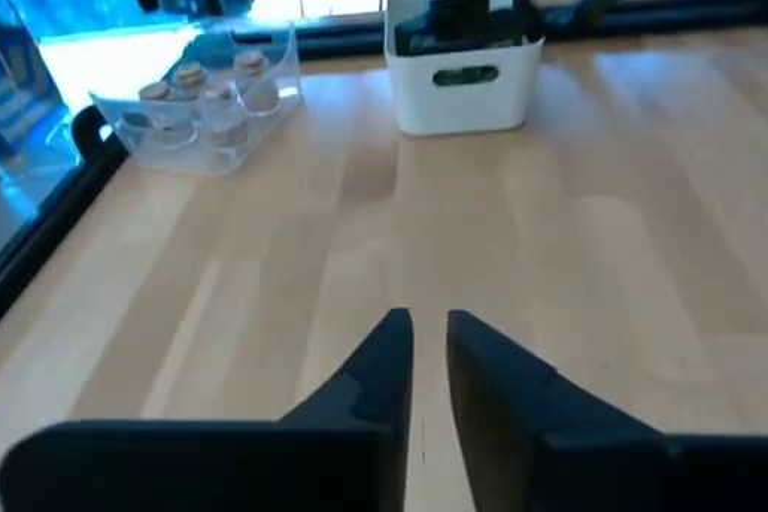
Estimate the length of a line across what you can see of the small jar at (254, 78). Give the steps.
True size ≈ 6.9 cm
Edges: (245, 51), (266, 115)
Size in the image = √((266 − 245)² + (115 − 51)²) = 67 px
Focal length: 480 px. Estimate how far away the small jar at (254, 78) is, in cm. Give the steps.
Distance from the camera = focal length × true size ÷ size in the image = 480 × 6.9 ÷ 67 = 49.4 cm
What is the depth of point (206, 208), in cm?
43.1
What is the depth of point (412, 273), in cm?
34.4
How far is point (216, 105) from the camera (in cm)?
44.6
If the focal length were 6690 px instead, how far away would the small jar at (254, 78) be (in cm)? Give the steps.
Distance from the camera = focal length × true size ÷ size in the image = 6690 × 6.9 ÷ 67 = 689.0 cm
